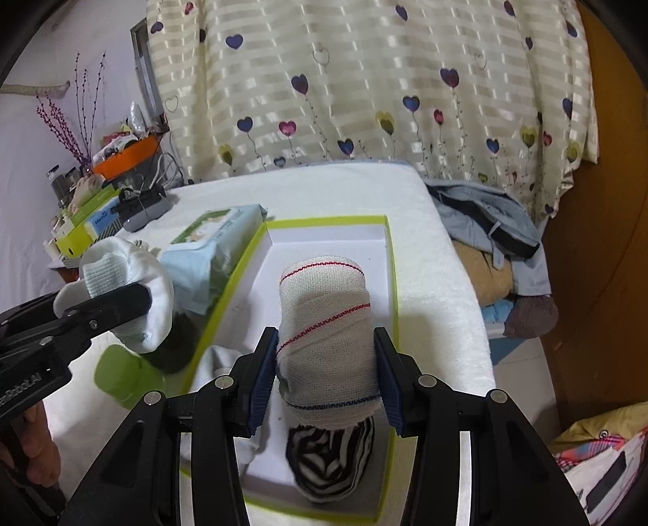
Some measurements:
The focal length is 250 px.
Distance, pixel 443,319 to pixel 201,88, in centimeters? Approx. 78.7 cm.
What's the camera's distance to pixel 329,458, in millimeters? Approx. 117 mm.
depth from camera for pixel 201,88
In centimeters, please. Approx. 50.4 cm.
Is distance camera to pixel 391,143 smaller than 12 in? Nope.
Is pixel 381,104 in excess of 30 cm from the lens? Yep.
